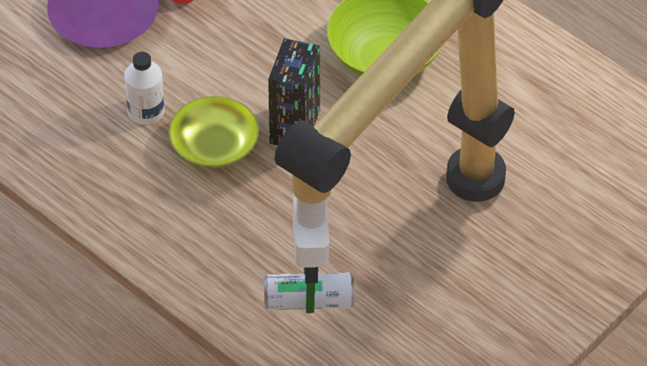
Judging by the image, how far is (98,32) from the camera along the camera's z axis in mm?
4225

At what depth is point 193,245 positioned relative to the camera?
155.64 inches

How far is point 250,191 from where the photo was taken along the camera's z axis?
4.020 m

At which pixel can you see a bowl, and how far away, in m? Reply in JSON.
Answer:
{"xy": [214, 131], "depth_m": 4.092}

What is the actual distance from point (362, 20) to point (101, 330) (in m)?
0.858

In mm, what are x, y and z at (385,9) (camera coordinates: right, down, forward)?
(106, -296, 4222)

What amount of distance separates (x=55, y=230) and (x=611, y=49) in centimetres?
154.4

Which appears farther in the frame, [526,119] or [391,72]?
[526,119]

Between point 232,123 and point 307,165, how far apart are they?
0.685 metres

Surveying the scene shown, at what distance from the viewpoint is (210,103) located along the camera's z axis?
4.100 metres

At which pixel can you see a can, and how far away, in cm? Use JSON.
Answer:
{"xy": [295, 291], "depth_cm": 367.7}

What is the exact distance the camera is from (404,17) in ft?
13.843

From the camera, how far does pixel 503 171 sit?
4.003m

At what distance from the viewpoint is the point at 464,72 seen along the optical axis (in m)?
3.771

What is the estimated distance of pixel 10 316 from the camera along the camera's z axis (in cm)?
467.7

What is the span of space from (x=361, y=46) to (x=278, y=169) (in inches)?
11.70

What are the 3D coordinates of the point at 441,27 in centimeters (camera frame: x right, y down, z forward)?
(16.9, -22.2, 354.4)

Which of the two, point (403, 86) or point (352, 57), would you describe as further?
point (352, 57)

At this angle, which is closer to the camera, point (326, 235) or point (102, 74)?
point (326, 235)
